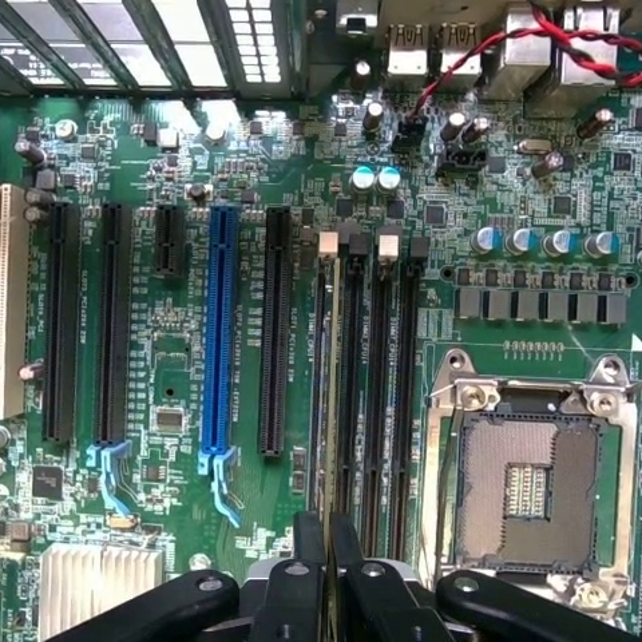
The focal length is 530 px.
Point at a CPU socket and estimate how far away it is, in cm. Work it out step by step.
Location: (523, 483)
Opposite edges: (423, 480), (634, 489)
Size in the image = √((634 - 423)² + (489 - 480)²) = 211 px
Real size ≈ 7.8 cm
Depth = focal length × real size / size in the image = 530 × 7.8 / 211 = 19.6 cm
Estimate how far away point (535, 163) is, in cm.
19.4
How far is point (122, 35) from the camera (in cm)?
16.1
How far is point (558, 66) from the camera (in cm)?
16.5
